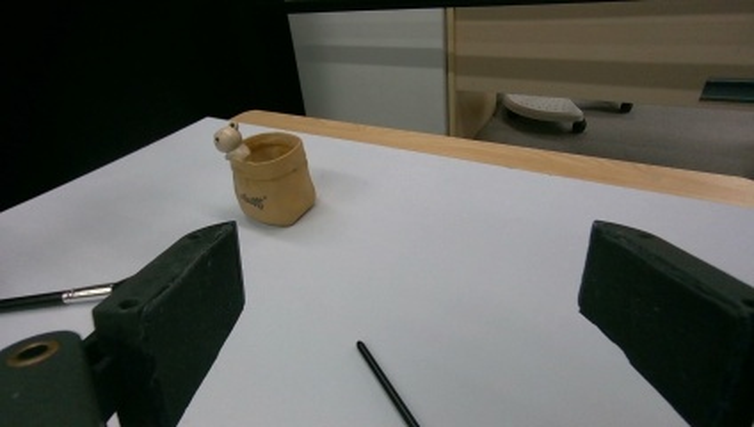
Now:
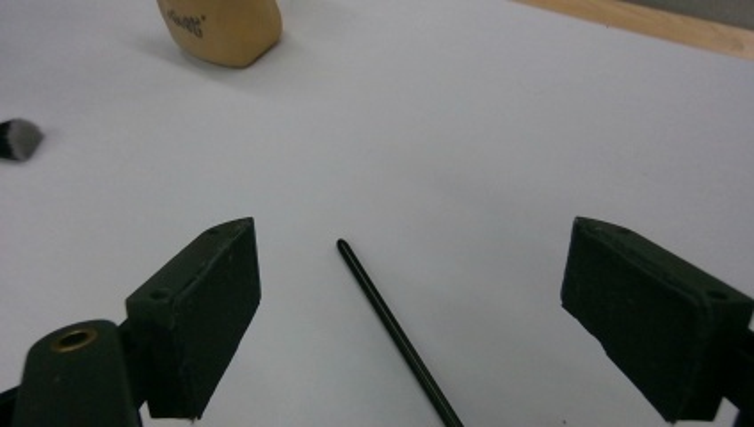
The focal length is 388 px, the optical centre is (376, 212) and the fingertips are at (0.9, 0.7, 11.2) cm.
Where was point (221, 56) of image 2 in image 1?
[275, 219]
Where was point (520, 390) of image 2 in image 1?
out of view
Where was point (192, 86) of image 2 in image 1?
[254, 240]
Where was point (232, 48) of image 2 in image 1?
[282, 213]
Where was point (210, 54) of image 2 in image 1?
[267, 218]
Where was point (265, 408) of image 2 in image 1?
out of view
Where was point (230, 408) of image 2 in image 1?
out of view
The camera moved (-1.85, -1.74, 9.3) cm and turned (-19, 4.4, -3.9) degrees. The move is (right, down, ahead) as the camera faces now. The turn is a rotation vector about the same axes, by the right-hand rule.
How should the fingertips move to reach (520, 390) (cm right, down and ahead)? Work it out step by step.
Same point in image 1: out of view, so can't triangulate
Estimated depth ≈ 15.3 cm
Right of the camera = (x - centre x) * depth / focal length = (520 - 376) * 15.3 / 388 = 5.7 cm
Down from the camera = (y - centre y) * depth / focal length = (390 - 212) * 15.3 / 388 = 7.0 cm
From the fingertips = (right, down, depth) - fingertips = (5.7, 7.0, 15.3) - (0.9, 0.7, 11.2) = (4.8, 6.3, 4.1) cm
Between the fingers? no
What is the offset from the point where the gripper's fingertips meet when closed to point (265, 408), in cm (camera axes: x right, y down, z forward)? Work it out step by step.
Same point in image 1: out of view, so can't triangulate
Estimated depth ≈ 15.1 cm
Right of the camera = (x - centre x) * depth / focal length = (265 - 376) * 15.1 / 388 = -4.3 cm
Down from the camera = (y - centre y) * depth / focal length = (408 - 212) * 15.1 / 388 = 7.6 cm
From the fingertips = (right, down, depth) - fingertips = (-4.3, 7.6, 15.1) - (0.9, 0.7, 11.2) = (-5.2, 6.9, 3.9) cm
Between the fingers? no
